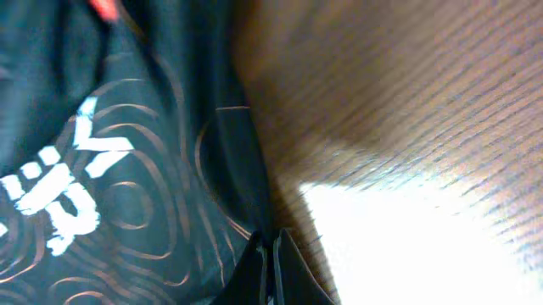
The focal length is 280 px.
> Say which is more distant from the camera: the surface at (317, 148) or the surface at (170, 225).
The surface at (170, 225)
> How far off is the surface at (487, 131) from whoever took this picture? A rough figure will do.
~9 centimeters
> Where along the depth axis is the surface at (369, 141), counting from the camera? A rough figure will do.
~10 centimeters
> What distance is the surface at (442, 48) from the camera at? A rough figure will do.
~9 centimeters
